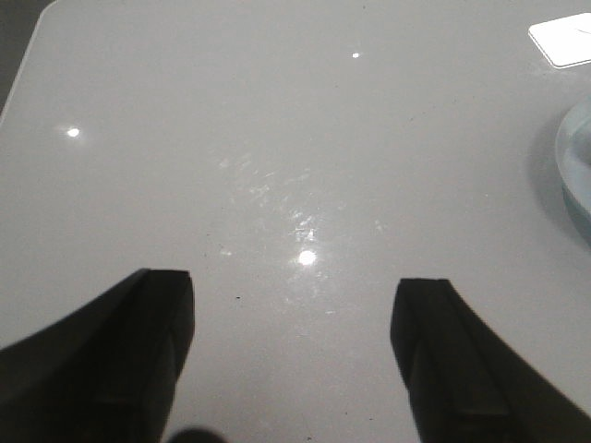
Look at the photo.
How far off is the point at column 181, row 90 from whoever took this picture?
I'd say 530 millimeters.
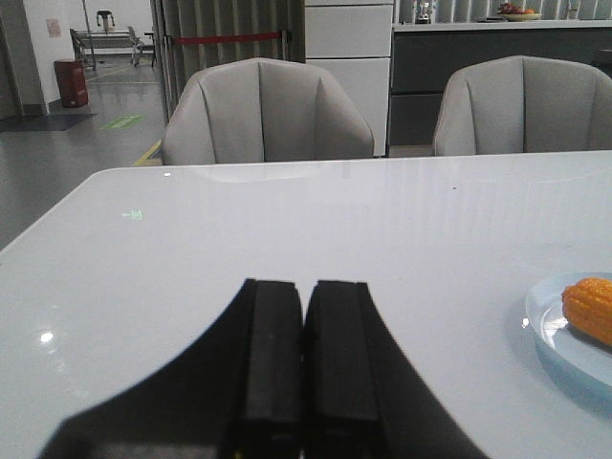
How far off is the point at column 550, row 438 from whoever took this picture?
I'd say 306 millimeters.
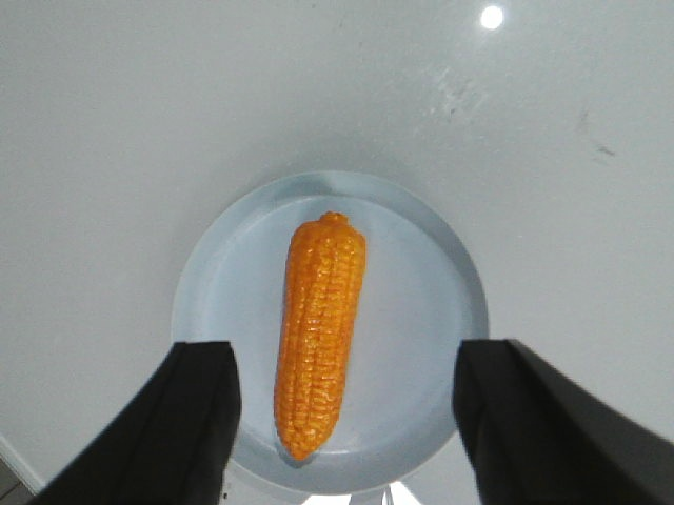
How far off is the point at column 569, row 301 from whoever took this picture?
I'd say 305 millimeters.
